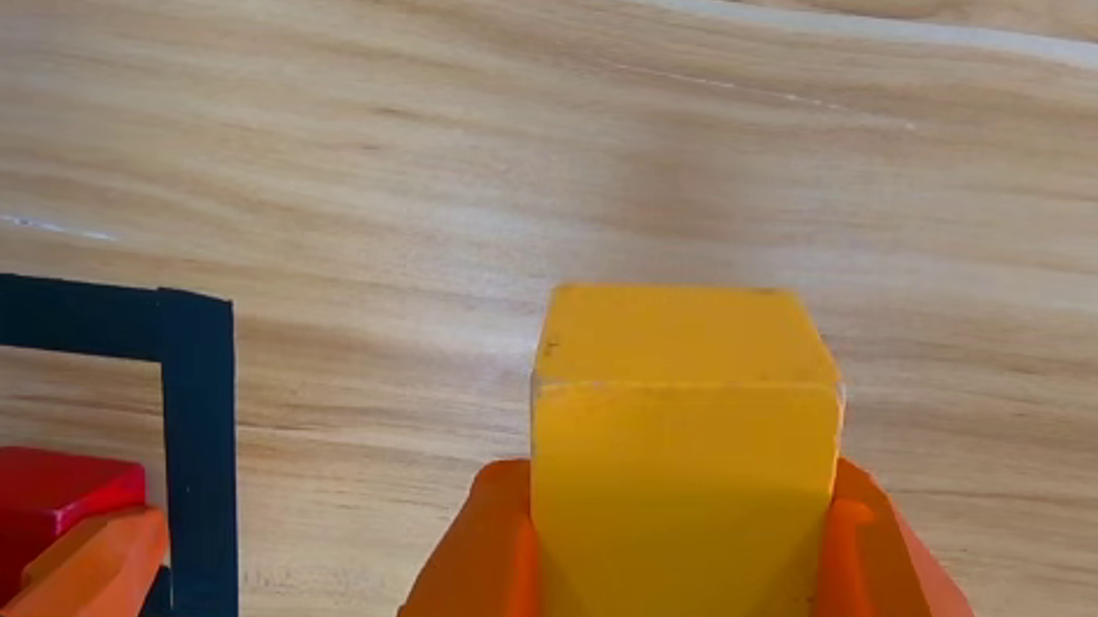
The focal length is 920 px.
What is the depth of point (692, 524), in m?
0.125
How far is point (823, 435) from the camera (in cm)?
12.0
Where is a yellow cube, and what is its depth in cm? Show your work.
Pixel: (685, 400)
Edges: (534, 460), (835, 468)
Span in the image = √((835 − 534)² + (468 − 460)²) = 301 px
Physical span ≈ 4.0 cm
Depth = focal length × physical span ÷ span in the image = 920 × 4.0 ÷ 301 = 12.2 cm
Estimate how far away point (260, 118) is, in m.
0.225
